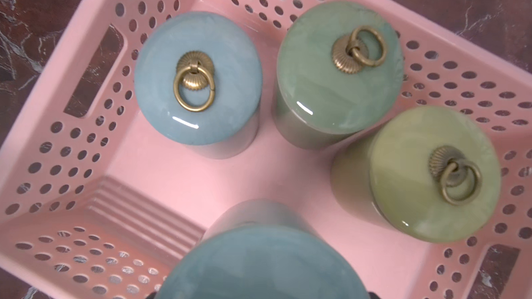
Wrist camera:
> camera to the light blue tea canister at pixel (197, 73) distance pls
A. 7.1 cm B. 12.8 cm
B
> camera to the green canister at pixel (417, 176) distance pls
A. 2.3 cm B. 7.3 cm C. 4.1 cm D. 13.0 cm
D
> camera to the pink basket distance pls
A. 3.3 cm B. 11.4 cm C. 21.4 cm D. 6.1 cm
C
> Not the length, the width: how wide is the light blue tea canister at pixel (197, 73)?
A. 7.8 cm B. 15.5 cm
A
> How far apart are the pink basket at pixel (88, 223) and the light blue tea canister at pixel (197, 73) in real space, point to point?
A. 34.7 cm B. 18.1 cm
B
